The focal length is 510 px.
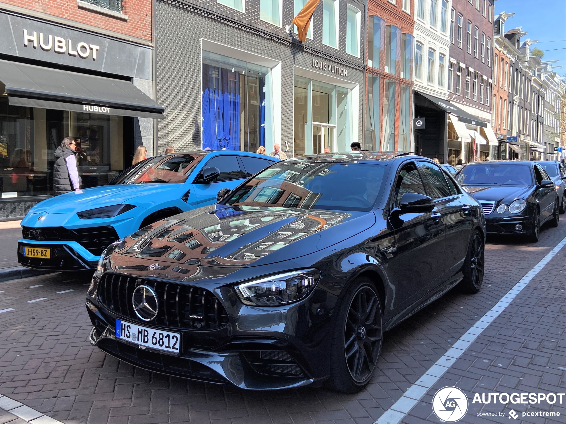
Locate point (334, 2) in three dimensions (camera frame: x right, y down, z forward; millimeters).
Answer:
(2190, -8892, 21641)

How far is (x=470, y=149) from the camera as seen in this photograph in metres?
40.4

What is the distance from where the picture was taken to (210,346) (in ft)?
9.25

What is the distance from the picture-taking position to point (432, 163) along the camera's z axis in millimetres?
5422

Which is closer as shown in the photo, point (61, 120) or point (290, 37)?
point (61, 120)

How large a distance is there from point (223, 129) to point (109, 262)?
1328cm

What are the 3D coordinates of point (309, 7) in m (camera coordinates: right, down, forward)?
(0.98, -7.51, 18.66)

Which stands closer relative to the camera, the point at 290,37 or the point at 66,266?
the point at 66,266

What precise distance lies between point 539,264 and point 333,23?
16.7 m

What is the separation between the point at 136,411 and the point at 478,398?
2.13 meters

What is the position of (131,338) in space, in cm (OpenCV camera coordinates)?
(-91, 76, 305)

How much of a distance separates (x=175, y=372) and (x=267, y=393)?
669 mm

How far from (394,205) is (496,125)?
49540 mm

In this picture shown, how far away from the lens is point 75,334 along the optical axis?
4.45 m

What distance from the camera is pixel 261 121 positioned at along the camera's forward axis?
18203mm

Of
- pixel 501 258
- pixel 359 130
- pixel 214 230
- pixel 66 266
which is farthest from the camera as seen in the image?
pixel 359 130

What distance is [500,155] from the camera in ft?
169

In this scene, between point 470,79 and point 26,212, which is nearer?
point 26,212

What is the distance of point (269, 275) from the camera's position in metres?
2.86

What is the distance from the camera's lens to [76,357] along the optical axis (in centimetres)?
391

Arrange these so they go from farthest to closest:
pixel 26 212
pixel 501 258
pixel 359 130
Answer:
pixel 359 130 → pixel 26 212 → pixel 501 258

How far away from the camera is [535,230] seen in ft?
32.2

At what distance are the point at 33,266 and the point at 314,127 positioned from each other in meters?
16.7
